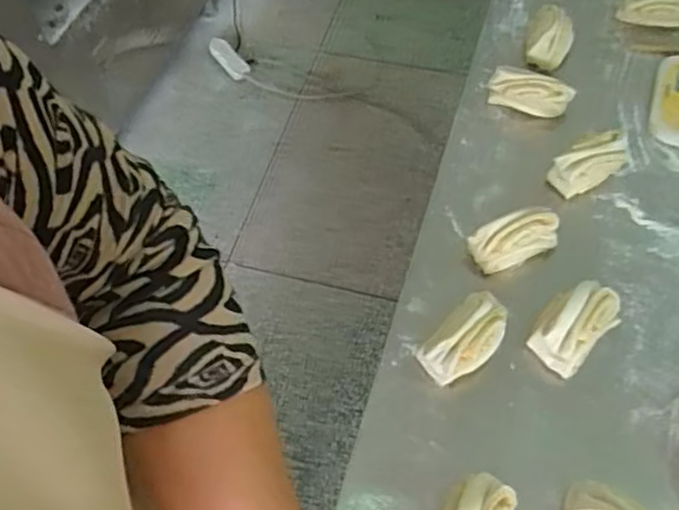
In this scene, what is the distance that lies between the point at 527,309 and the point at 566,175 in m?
0.159

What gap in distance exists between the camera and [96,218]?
1.011 ft

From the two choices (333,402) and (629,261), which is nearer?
(629,261)

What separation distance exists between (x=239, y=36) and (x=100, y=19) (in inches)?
19.35

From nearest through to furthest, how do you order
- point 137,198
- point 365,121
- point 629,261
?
1. point 137,198
2. point 629,261
3. point 365,121

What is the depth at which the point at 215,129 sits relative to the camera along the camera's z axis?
1.870m

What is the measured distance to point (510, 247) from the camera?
0.675 metres

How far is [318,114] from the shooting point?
73.60 inches

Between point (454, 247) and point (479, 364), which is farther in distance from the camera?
point (454, 247)

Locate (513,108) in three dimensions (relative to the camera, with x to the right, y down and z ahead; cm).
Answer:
(20.9, -17.5, 81.2)

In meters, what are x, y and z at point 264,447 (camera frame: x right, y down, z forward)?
(-0.040, 0.102, 0.361)

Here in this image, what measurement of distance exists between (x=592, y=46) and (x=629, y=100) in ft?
0.362

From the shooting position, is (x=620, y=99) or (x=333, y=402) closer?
(x=620, y=99)

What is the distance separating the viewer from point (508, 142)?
2.609 feet

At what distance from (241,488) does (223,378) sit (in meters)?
0.057

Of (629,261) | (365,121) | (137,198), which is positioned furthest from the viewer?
(365,121)

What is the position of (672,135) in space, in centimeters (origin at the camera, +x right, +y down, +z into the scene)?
(38.6, -13.9, 78.4)

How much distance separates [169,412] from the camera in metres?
0.351

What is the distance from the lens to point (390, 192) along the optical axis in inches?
67.45

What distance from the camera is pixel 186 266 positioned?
0.363 meters

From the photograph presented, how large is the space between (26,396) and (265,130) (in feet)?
5.672

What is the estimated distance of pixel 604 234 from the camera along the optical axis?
71.9 cm

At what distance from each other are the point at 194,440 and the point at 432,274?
39.6cm
